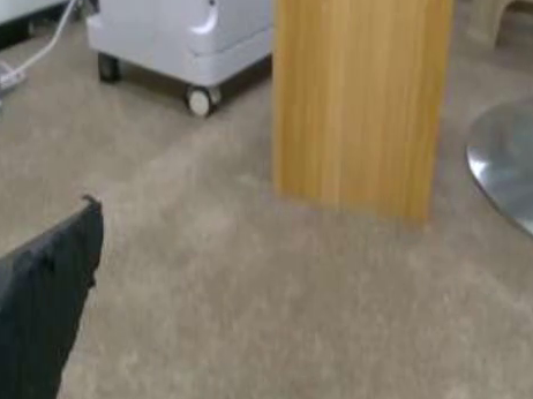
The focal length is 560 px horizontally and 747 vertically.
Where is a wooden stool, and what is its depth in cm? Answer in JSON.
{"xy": [367, 6], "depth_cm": 69.7}
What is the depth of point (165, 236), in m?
0.761
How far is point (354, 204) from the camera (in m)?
0.807
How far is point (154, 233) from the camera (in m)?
0.765
